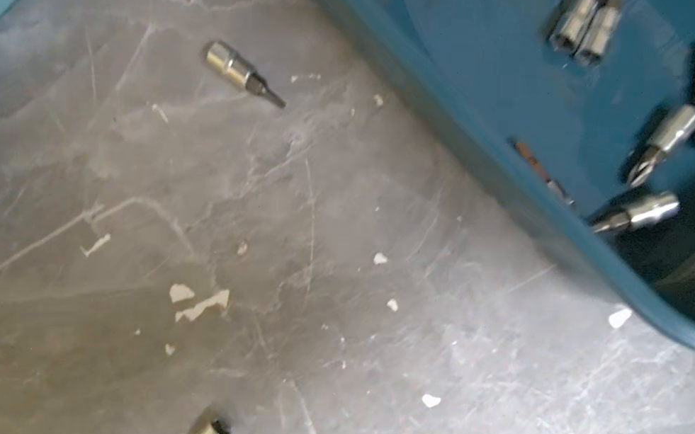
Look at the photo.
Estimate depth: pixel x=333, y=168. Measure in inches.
About 7.7 inches from the camera.
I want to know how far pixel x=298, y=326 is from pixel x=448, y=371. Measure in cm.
Straight line: 6.2 centimeters.
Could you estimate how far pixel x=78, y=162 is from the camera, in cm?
19.7 centimeters or so.
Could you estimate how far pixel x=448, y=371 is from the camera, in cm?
18.4 centimeters or so.
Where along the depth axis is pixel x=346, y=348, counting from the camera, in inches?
7.3 inches, roughly.
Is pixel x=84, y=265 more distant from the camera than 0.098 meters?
Yes
